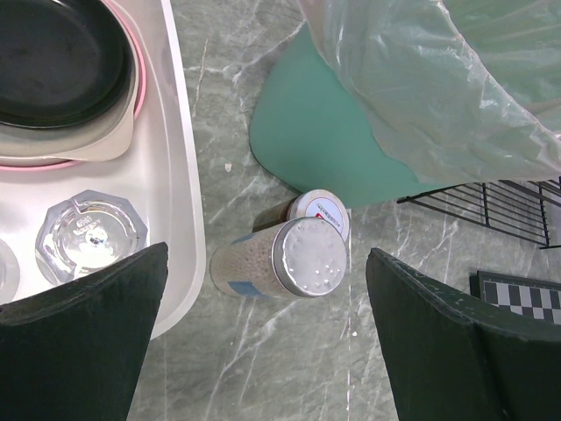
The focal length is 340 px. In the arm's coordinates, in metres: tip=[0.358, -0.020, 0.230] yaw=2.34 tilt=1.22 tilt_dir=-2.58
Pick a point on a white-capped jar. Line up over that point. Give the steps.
White-capped jar: at (293, 259)
Where the gripper would land: (179, 279)
Error right in the picture ~ 0.055 m
Error up in the picture ~ 0.011 m
Picture right, in the arm's axes = (cos(yaw), sin(yaw)) = (cos(2.34), sin(2.34)) = (-0.696, 0.718)
Picture up, in the arm's axes = (-sin(yaw), cos(yaw)) = (-0.718, -0.696)
Move = error right * picture right + error up * picture up = 0.055 * (-0.696, 0.718) + 0.011 * (-0.718, -0.696) = (-0.046, 0.032) m
New position = tip + move = (0.358, -0.020) + (-0.046, 0.032) = (0.312, 0.012) m
Distance to move = sqrt((-0.046)**2 + 0.032**2) = 0.056 m
Already lined up (within 0.02 m)? 0.056 >= 0.02, so no
